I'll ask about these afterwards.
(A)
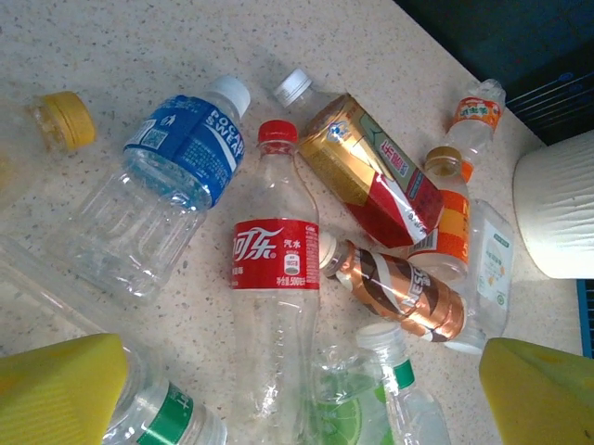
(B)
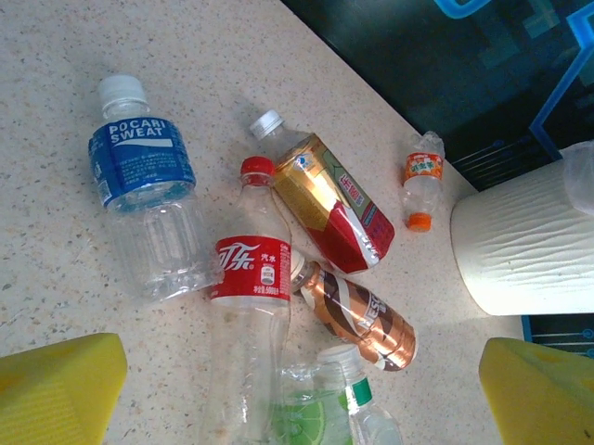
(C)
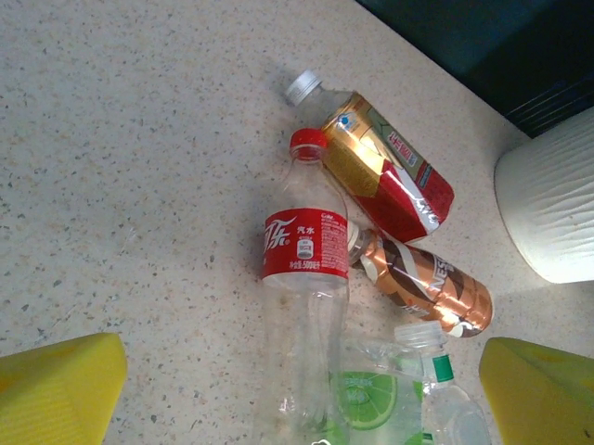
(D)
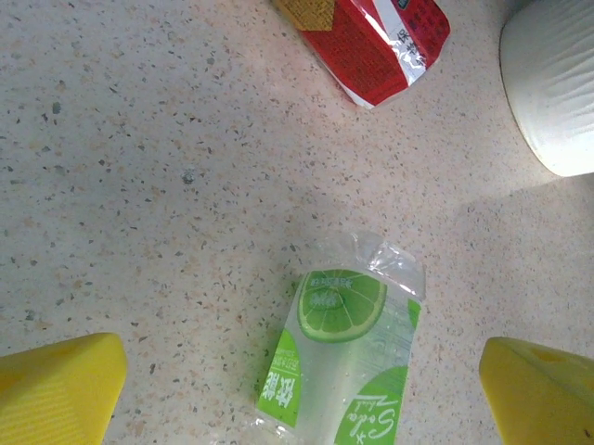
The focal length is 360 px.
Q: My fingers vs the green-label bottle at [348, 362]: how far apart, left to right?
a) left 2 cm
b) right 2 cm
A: b)
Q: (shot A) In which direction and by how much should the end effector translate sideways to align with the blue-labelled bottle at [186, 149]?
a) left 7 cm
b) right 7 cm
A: a)
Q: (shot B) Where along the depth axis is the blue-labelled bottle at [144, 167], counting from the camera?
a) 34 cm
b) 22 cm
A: b)
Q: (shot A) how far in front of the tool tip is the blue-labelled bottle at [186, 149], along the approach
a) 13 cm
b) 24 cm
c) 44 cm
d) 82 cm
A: a)
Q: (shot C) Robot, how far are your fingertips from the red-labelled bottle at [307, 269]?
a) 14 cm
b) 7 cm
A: a)
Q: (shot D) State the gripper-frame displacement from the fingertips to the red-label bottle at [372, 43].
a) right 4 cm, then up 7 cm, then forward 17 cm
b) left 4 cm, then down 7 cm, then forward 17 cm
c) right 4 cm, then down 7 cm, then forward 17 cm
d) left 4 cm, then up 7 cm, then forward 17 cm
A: a)
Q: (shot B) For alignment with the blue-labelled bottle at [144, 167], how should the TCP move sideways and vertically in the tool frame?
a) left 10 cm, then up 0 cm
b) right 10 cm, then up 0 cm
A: a)
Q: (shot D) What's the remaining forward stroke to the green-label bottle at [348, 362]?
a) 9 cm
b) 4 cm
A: b)
